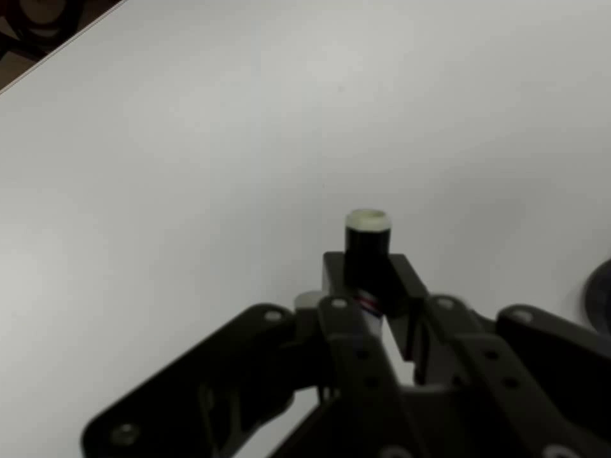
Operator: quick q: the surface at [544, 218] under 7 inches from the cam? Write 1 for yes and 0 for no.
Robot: 0
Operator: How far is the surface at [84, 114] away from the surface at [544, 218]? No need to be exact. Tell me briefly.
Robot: My estimate is 12 inches.
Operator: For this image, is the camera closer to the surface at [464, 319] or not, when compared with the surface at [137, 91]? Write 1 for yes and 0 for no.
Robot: 1
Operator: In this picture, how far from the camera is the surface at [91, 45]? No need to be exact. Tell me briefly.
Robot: 11 inches.
